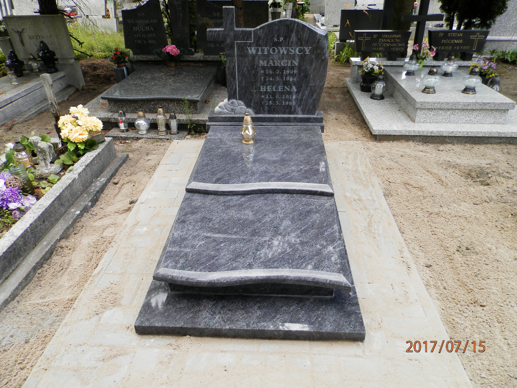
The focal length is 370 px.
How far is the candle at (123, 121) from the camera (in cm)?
341.5
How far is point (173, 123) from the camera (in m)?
3.30
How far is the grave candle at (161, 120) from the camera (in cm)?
332.9
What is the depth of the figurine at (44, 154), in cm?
256.3
